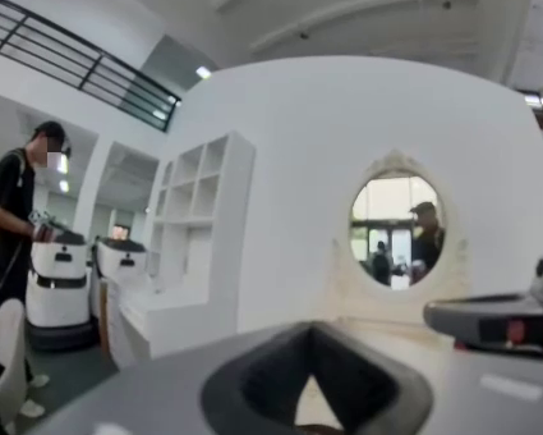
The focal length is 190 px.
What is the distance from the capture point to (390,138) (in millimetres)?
853

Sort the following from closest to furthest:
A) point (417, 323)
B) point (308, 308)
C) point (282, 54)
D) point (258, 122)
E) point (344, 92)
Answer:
point (417, 323)
point (308, 308)
point (344, 92)
point (258, 122)
point (282, 54)

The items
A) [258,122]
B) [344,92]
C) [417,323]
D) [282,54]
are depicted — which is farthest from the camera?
[282,54]

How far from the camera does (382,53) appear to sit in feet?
8.002

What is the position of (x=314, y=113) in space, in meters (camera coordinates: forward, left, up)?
(1.210, -0.276, 0.718)

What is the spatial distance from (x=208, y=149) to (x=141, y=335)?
1.276 metres

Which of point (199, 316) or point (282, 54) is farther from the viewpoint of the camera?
point (282, 54)

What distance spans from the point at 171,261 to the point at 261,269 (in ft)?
2.825

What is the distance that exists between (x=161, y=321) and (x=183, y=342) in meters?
0.181

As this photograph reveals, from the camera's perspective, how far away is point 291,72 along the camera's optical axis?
4.927 ft

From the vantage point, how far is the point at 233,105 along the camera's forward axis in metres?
1.880

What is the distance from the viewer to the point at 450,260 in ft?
1.851

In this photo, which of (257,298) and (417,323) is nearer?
(417,323)

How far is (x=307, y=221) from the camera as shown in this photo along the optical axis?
3.428 feet

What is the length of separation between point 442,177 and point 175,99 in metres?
4.043

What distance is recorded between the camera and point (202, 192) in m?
1.358

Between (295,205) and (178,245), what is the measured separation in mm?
1111

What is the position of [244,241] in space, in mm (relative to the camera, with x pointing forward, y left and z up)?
(1307, 183, -159)

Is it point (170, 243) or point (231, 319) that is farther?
point (170, 243)

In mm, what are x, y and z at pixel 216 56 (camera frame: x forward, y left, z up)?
(3656, 1348, 3556)

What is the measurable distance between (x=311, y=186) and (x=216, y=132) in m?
1.340

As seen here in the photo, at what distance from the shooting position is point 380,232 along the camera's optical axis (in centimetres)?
78.6

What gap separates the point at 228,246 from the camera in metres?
1.217
